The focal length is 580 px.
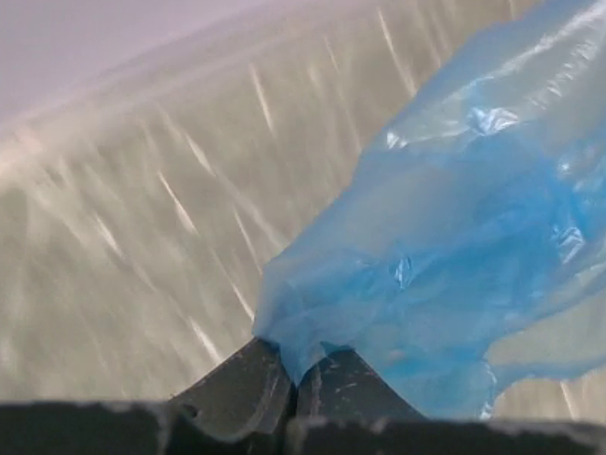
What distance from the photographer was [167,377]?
0.424m

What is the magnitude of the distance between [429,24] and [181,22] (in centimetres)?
25.8

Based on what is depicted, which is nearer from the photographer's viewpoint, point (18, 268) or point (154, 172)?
point (18, 268)

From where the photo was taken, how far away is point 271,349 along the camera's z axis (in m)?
0.102

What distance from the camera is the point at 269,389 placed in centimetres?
8.5

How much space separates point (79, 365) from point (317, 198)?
22.6cm

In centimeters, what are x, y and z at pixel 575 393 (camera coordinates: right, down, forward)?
(23.3, 14.2, 47.8)

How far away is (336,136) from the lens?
524mm

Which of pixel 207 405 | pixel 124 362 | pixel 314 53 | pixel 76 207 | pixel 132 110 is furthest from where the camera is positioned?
pixel 314 53

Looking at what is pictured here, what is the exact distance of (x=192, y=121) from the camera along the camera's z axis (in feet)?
1.650

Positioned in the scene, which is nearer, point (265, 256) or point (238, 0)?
point (265, 256)

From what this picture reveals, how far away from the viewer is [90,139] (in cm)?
48.1

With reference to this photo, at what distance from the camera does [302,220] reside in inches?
19.25

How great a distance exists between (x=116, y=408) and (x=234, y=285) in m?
0.426

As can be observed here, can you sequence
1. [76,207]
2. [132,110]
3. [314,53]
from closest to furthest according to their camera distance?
[76,207] → [132,110] → [314,53]

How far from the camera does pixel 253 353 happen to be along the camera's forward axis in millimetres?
101

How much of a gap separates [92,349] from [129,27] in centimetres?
24.6

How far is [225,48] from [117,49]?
0.343 ft

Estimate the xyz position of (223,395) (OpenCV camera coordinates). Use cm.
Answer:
(-1.1, 2.4, 8.2)

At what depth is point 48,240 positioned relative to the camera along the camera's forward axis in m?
0.444

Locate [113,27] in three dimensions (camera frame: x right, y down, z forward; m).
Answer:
(-0.143, -0.151, 0.444)

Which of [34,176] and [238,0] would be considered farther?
[238,0]

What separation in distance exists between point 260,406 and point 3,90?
1.418 feet
